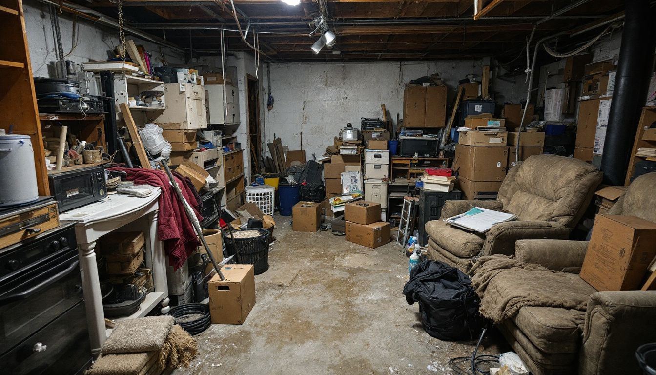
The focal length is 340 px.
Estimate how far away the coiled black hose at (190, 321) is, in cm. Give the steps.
Edge pixels: (169, 314), (210, 314)
True span ≈ 32.8 cm
Apparent span = 210 - 169 = 41 px
Distance = focal length * true span / apparent span = 340 * 32.8 / 41 = 272.0 cm
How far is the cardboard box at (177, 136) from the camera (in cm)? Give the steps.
Edge pixels: (162, 135), (196, 135)
True span ≈ 36.3 cm
Apparent span = 196 - 162 = 34 px
Distance = focal length * true span / apparent span = 340 * 36.3 / 34 = 363.0 cm
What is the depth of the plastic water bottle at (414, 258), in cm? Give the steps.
Edge pixels: (420, 246), (408, 273)
True span ≈ 30.3 cm
Apparent span = sqrt((420 - 408)^2 + (273 - 246)^2) = 30 px
Distance = focal length * true span / apparent span = 340 * 30.3 / 30 = 343.4 cm
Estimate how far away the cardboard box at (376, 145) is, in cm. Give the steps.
Edge pixels: (366, 145), (387, 145)
True span ≈ 33.2 cm
Apparent span = 387 - 366 = 21 px
Distance = focal length * true span / apparent span = 340 * 33.2 / 21 = 537.5 cm
